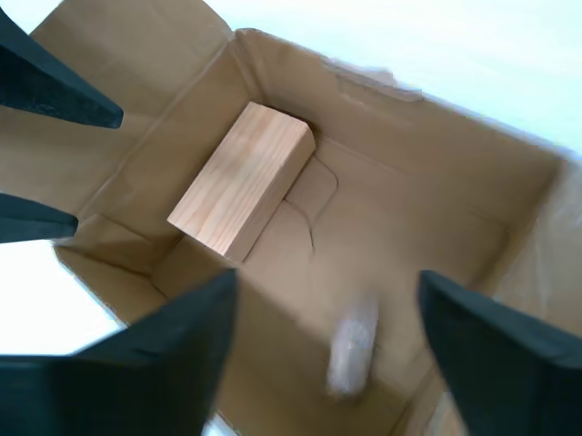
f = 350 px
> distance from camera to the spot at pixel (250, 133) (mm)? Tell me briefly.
Maybe 297 millimetres.
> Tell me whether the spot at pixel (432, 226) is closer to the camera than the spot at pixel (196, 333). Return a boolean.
false
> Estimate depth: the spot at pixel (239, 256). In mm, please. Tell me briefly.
286 millimetres or so.
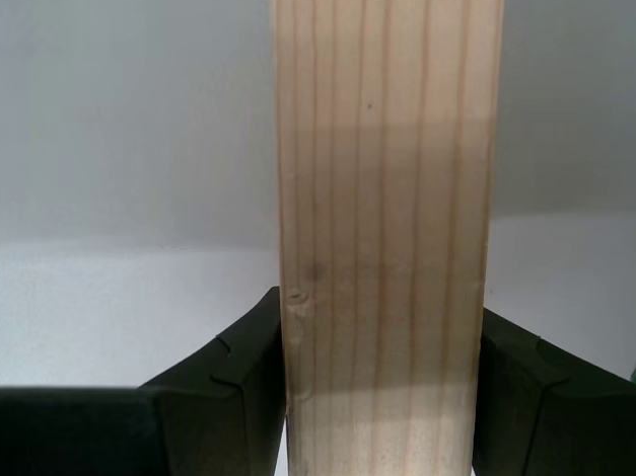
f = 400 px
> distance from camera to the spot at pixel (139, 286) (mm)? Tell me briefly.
Maybe 133 millimetres.
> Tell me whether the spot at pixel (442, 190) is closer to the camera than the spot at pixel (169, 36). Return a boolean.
true
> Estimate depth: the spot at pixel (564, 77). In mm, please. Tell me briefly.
127 millimetres or so.
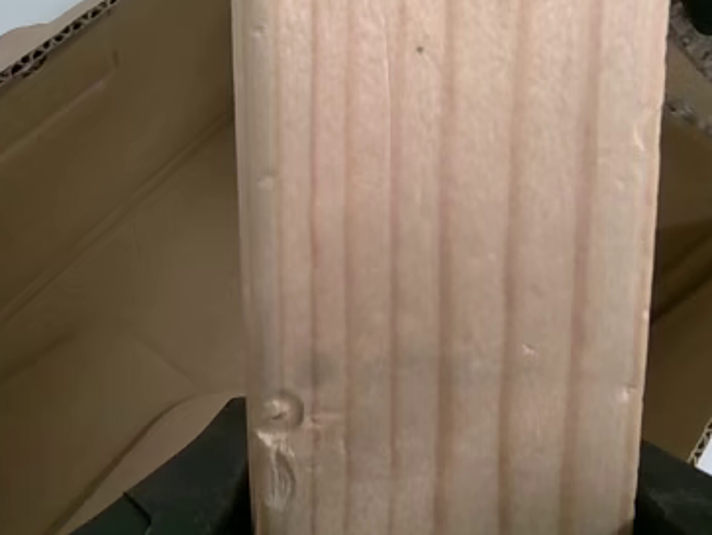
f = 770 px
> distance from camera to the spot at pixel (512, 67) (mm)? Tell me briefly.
Maybe 66 millimetres.
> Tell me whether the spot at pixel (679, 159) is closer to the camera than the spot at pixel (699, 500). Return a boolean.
false
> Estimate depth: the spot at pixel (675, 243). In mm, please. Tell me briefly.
277 millimetres or so.
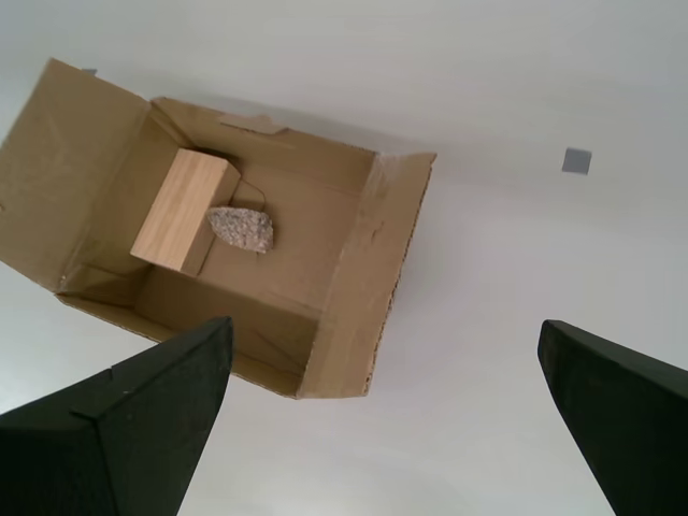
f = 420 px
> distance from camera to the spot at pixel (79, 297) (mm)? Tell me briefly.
Maybe 373 millimetres.
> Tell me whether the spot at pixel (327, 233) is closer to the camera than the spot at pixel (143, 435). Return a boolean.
false
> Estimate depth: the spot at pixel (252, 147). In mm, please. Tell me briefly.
420 millimetres or so.
